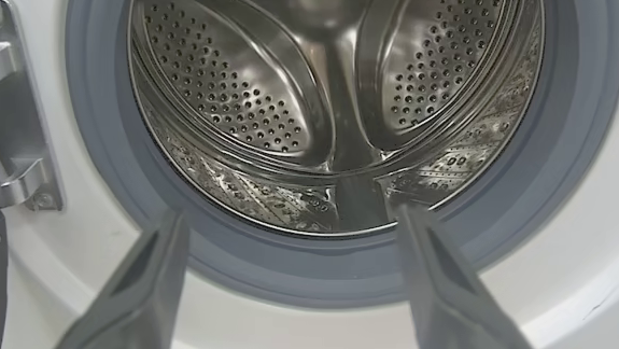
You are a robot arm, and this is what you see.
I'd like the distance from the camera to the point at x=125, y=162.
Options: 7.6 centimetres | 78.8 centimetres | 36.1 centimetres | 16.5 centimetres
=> 36.1 centimetres
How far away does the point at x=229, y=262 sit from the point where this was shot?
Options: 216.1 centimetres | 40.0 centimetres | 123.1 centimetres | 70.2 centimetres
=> 40.0 centimetres
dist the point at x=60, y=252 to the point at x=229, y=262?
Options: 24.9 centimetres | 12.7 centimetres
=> 12.7 centimetres
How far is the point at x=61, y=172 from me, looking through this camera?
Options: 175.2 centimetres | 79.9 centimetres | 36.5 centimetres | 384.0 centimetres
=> 36.5 centimetres
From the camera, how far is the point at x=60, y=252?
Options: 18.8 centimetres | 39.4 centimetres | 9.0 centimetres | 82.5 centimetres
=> 39.4 centimetres
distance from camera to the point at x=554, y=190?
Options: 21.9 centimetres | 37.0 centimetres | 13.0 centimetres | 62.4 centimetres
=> 37.0 centimetres
